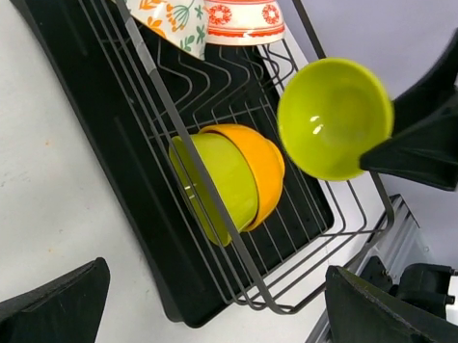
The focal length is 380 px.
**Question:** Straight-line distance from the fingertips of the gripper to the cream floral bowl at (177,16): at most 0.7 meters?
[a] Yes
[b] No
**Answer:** a

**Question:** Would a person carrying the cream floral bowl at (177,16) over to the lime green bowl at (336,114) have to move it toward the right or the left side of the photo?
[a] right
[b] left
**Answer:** a

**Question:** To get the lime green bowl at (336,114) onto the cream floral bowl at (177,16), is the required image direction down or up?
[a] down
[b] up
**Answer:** b

